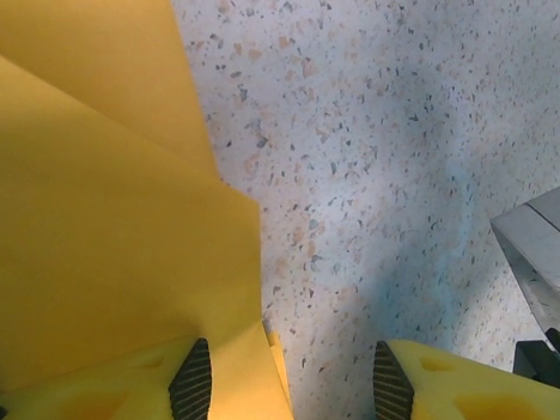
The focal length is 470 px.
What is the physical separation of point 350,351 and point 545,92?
179mm

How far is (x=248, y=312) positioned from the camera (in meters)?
0.106

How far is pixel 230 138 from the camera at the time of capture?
9.8cm

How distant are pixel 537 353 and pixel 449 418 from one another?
0.349 feet

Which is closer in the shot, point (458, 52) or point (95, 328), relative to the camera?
point (95, 328)

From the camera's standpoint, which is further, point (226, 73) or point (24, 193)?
point (226, 73)

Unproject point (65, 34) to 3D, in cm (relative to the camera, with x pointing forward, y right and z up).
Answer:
(7.0, -3.3, 2.7)

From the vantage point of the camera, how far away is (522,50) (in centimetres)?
20.5

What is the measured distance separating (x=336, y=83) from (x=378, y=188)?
37mm

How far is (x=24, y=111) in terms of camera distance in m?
0.065

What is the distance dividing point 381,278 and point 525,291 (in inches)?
1.64

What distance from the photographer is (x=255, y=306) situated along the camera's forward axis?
4.23 inches

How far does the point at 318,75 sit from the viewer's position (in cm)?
11.4

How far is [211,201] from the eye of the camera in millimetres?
94

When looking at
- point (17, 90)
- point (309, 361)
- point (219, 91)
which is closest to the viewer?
point (17, 90)

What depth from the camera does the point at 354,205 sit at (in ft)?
0.435

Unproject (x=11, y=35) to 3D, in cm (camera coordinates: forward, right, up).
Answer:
(6.5, -3.8, 2.5)
